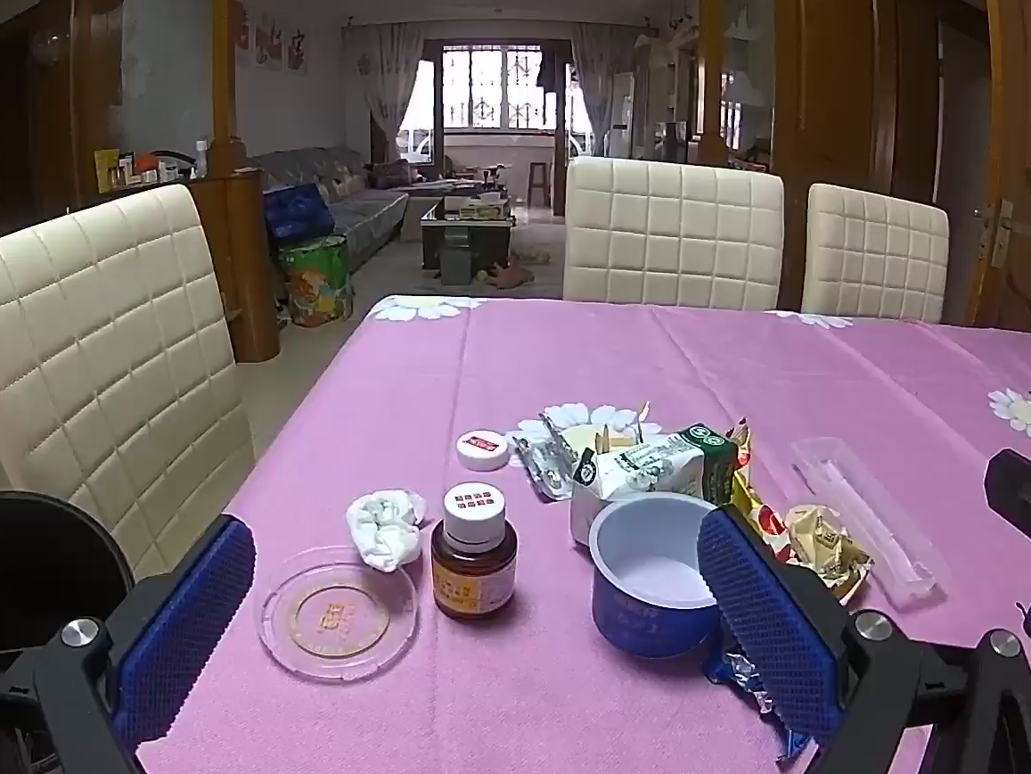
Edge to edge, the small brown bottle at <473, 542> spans 4cm.
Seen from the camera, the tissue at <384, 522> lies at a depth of 30cm.
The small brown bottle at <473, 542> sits 25cm from the camera.
